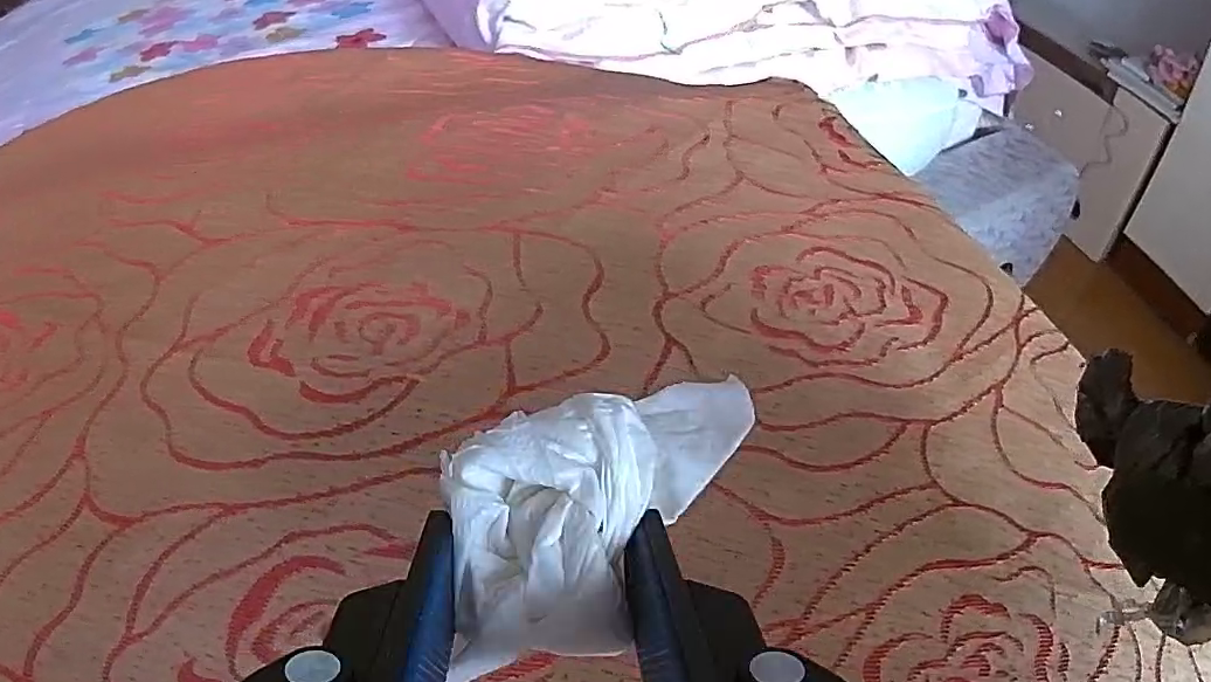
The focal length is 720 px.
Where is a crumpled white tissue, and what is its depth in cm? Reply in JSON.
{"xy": [562, 518], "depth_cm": 10.9}
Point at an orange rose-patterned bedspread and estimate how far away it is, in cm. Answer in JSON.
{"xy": [188, 401], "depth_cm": 18.7}
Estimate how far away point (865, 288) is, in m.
0.235
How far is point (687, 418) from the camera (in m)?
0.131
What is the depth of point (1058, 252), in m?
1.268
